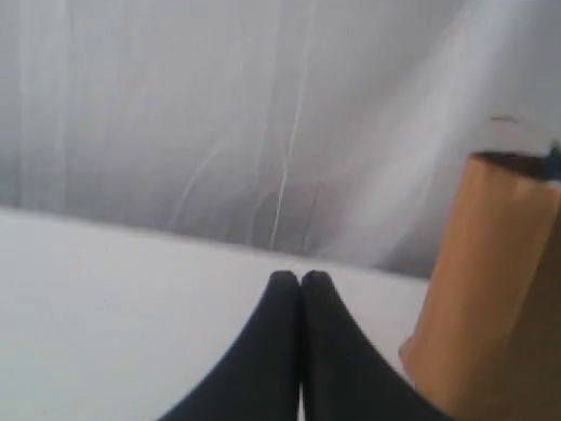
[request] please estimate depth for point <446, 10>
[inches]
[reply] 27.9
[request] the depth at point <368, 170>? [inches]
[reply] 31.7
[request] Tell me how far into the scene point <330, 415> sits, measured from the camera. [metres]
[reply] 0.068
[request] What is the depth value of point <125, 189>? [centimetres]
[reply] 81.5
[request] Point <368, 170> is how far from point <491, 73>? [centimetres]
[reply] 22.2
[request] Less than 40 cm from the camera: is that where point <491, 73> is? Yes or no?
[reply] no
